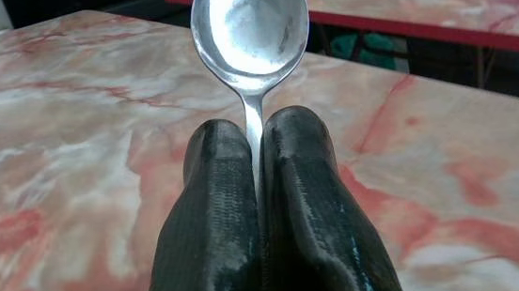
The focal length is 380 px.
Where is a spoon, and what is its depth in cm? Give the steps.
Location: (250, 10)
Edges: (218, 78), (306, 39)
Apparent size = √((306 − 218)² + (78 − 39)²) = 96 px
Real size ≈ 3.2 cm
Distance = focal length × real size / apparent size = 380 × 3.2 / 96 = 12.7 cm
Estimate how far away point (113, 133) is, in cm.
33.2
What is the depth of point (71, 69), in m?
0.493
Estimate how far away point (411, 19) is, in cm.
50.3
